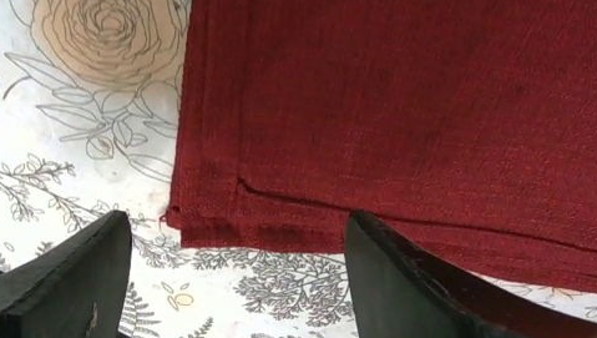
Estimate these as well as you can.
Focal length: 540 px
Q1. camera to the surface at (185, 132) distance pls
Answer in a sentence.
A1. The surface at (185, 132) lies at roughly 15.3 cm from the camera.

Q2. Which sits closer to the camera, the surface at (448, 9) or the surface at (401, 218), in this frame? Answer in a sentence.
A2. Measured from the camera, the closer of the surface at (448, 9) and the surface at (401, 218) is the surface at (448, 9).

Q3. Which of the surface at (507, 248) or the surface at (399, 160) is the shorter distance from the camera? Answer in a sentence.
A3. Of the surface at (399, 160) and the surface at (507, 248), the one nearer the lens is the surface at (399, 160).

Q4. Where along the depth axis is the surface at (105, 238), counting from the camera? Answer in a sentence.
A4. The photo places the surface at (105, 238) at a depth of 11.7 cm.

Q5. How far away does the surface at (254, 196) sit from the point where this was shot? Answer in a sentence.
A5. From the viewpoint of this photo, the surface at (254, 196) is 16.9 cm away.

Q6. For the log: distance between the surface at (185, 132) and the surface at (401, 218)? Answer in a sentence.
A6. A straight line from the surface at (185, 132) to the surface at (401, 218) would be 7.7 cm long.

